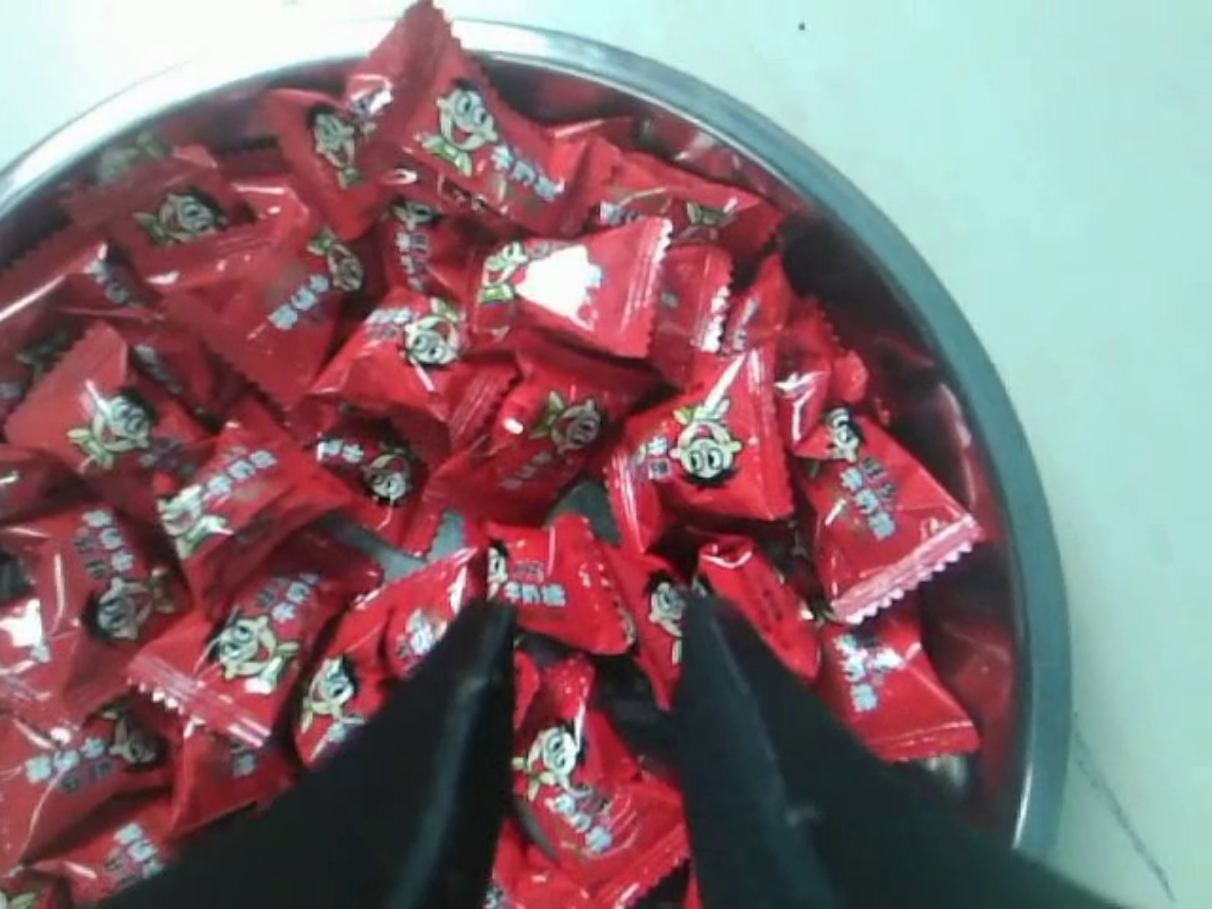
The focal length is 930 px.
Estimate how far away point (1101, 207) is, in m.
0.21
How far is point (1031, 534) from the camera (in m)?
0.16
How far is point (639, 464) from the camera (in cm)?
17.5
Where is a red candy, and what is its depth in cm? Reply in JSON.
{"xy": [891, 525], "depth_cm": 17.2}
